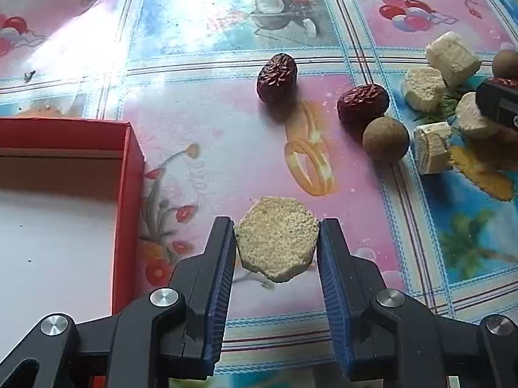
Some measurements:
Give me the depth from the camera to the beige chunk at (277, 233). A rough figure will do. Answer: ~11 cm
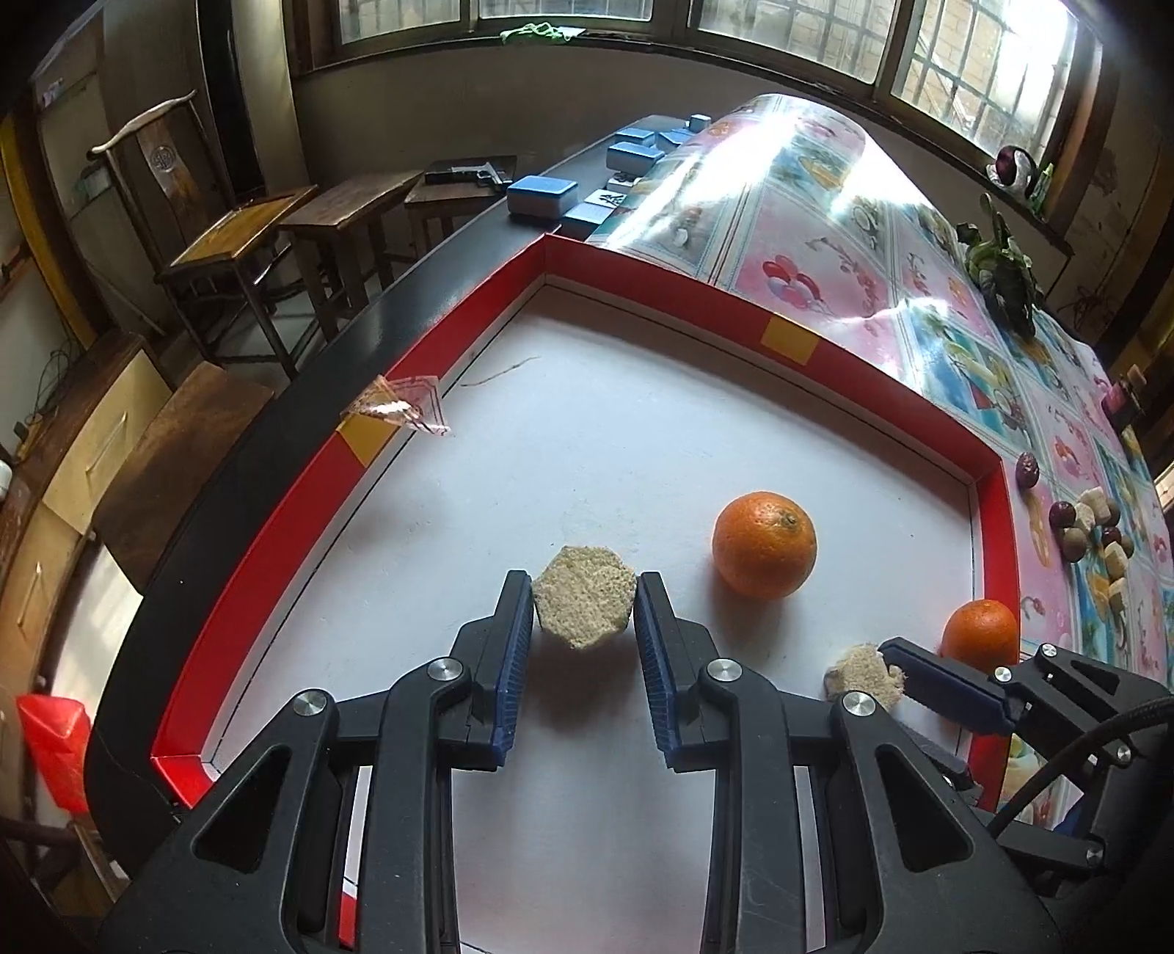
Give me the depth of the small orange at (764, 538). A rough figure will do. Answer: ~12 cm
